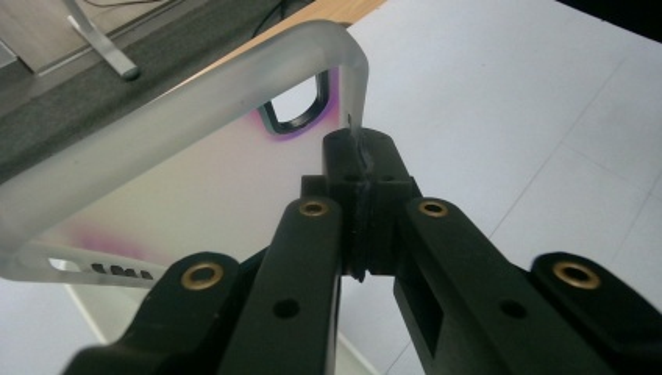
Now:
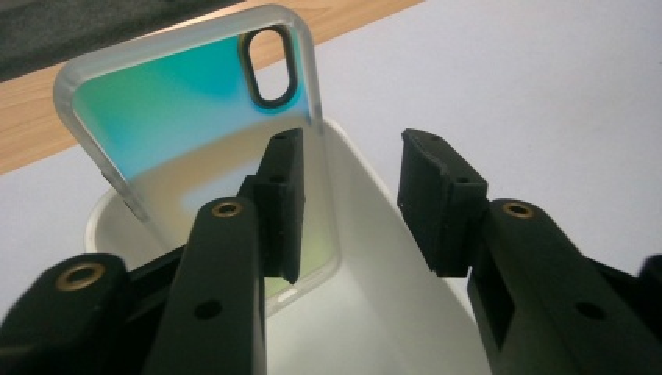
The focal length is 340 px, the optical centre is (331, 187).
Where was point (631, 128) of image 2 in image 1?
[463, 120]
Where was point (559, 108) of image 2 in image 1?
[408, 118]
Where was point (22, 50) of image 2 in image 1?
[10, 156]
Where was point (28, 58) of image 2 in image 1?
[16, 161]
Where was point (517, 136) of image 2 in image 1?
hidden
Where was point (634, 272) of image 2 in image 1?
hidden
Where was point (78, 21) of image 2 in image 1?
[55, 118]
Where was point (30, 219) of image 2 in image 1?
[35, 283]
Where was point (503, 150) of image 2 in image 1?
hidden
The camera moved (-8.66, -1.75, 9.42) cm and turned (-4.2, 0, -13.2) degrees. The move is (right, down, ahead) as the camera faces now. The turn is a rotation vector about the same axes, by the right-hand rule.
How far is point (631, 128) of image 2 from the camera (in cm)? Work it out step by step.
Match in image 1: (463, 120)
Lens distortion: small
Without the rotation = (463, 120) rotated by (4.2, 0, 13.2) degrees = (480, 127)
Shift in x = 480 - 631 = -151 px
Pixels from centre = 480 - 331 = 149 px
Depth = (focal length × move right - pixels from centre × move ahead) / shift = (340 × (-8.66) - 149 × 9.42) / (-151) = (-2944.4 - 1403.58) / (-151) = -4347.98 / (-151) = 28.8 cm
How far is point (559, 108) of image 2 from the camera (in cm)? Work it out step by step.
Match in image 1: (408, 118)
Lens distortion: small
Without the rotation = (408, 118) rotated by (4.2, 0, 13.2) degrees = (426, 112)
Shift in x = 426 - 559 = -133 px
Pixels from centre = 426 - 331 = 95 px
Depth = (focal length × move right - pixels from centre × move ahead) / shift = (340 × (-8.66) - 95 × 9.42) / (-133) = (-2944.4 - 894.9) / (-133) = -3839.3 / (-133) = 28.9 cm
